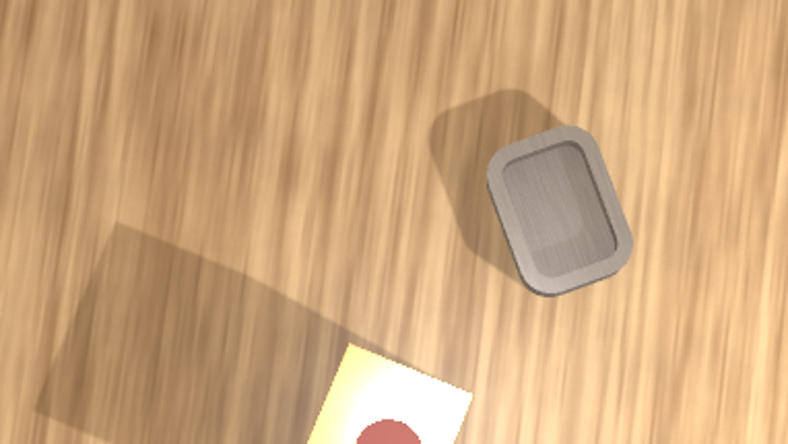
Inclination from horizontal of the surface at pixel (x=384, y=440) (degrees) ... 0
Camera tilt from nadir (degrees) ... 10
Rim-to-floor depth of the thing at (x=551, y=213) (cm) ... 1.3
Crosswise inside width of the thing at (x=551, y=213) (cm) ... 4.6
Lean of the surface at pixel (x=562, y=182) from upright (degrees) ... 90
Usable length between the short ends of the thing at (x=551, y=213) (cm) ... 6.7
